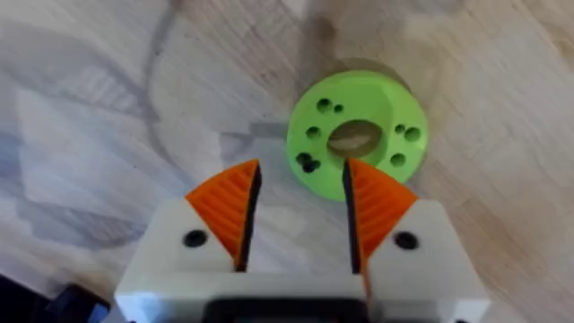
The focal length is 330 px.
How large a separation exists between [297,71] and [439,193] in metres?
0.142

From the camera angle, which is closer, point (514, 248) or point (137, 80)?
point (137, 80)

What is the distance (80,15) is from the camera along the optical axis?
19.7 cm

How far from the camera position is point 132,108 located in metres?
0.224

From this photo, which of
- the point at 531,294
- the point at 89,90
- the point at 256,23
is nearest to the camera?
the point at 256,23

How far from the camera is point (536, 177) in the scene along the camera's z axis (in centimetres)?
23.9

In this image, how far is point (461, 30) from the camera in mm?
194

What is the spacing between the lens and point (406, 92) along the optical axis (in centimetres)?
19.3

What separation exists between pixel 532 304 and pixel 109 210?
38.3 cm

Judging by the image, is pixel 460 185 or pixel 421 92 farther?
pixel 460 185

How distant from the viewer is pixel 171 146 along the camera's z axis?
0.237 meters

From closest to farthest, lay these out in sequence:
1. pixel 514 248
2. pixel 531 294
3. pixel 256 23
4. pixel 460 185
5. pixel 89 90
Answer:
1. pixel 256 23
2. pixel 89 90
3. pixel 460 185
4. pixel 514 248
5. pixel 531 294

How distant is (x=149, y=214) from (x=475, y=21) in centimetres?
26.7

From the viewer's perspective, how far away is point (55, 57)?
0.210 meters

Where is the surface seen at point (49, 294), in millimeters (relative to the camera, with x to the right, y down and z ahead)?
(-236, 135, 320)

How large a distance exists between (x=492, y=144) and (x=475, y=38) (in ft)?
0.251

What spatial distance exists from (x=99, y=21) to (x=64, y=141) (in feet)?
0.309

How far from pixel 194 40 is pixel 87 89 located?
0.270ft

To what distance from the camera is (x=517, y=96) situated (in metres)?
0.211

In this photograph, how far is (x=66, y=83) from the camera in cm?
21.7

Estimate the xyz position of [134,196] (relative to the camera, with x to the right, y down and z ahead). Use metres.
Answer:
(-0.124, 0.032, 0.259)

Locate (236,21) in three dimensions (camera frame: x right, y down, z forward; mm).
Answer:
(-33, -81, 196)

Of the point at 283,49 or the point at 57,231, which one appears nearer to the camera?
the point at 283,49
